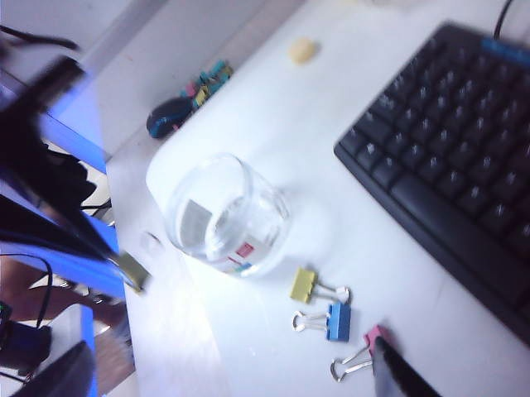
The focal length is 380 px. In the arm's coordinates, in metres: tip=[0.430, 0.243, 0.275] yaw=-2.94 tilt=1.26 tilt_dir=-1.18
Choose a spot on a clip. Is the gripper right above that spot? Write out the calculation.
Clip: pixel (304, 283)
Spot straight below the gripper: below the picture
Offset right in the picture: about -0.069 m
Offset up in the picture: about 0.105 m
Picture right, in the arm's axes = (cos(yaw), sin(yaw)) = (cos(-2.94), sin(-2.94)) = (-0.980, -0.200)
Picture up, in the arm's axes = (-sin(yaw), cos(yaw)) = (0.200, -0.980)
Move = offset right * picture right + offset up * picture up = -0.069 * (-0.980, -0.200) + 0.105 * (0.200, -0.980) = (0.089, -0.089) m
Target = tip + move = (0.430, 0.243) + (0.089, -0.089) = (0.519, 0.154) m
Distance to move = sqrt(0.089^2 + (-0.089)^2) = 0.126 m
Lined up (within 0.02 m)? 0.126 >= 0.02, so no
